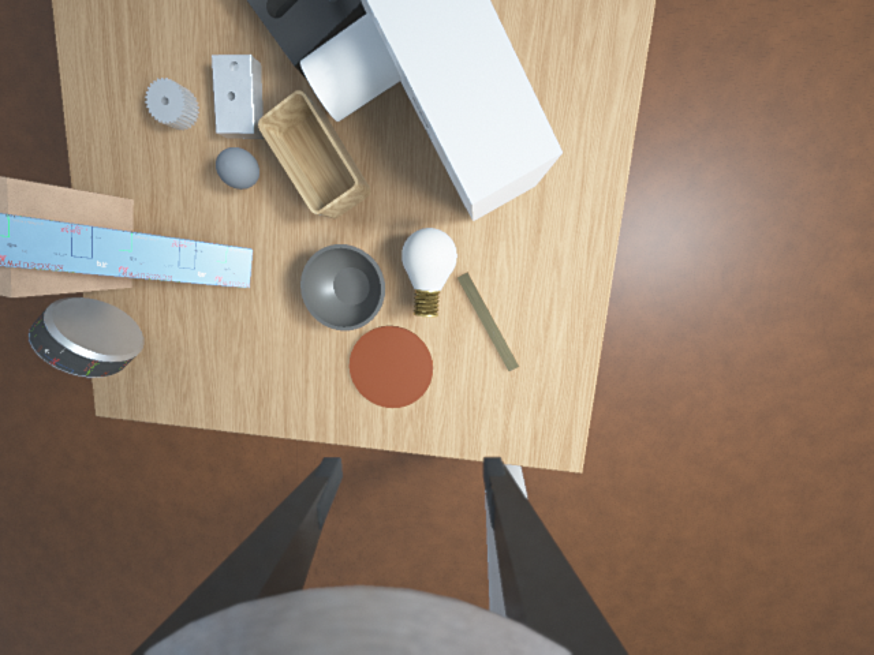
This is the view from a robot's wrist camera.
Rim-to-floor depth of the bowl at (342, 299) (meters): 0.027
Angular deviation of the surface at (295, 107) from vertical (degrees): 0
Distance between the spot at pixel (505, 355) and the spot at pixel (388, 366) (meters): 0.126
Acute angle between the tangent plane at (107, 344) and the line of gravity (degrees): 0
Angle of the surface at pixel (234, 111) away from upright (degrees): 90
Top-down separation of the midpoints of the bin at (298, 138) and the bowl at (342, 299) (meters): 0.123
